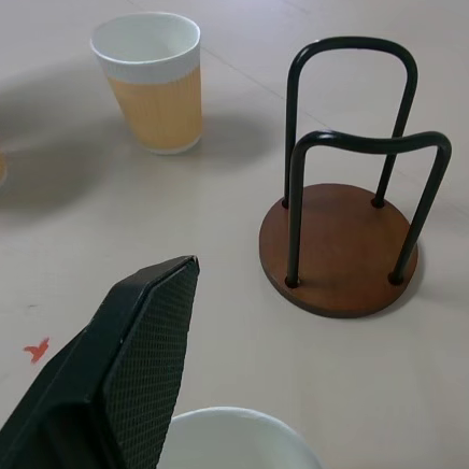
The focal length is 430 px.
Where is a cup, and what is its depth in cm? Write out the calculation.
Location: (146, 52)
Endpoints: (144, 13), (148, 149)
Span in pixels = √((148 - 144)² + (149 - 13)²) = 136 px
True span ≈ 9.9 cm
Distance from the camera = focal length · true span / span in pixels = 430 · 9.9 / 136 = 31.3 cm
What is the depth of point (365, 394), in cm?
22.7
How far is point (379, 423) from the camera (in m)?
0.217
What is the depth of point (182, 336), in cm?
8.9
